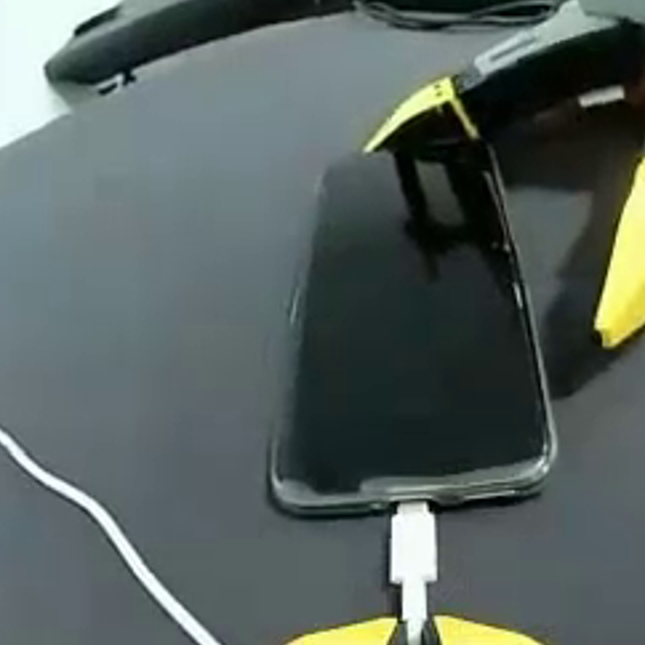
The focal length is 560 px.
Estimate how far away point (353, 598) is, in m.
0.128
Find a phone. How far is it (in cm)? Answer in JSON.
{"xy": [417, 401], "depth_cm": 15.9}
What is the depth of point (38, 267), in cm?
26.1
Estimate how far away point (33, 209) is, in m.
0.316
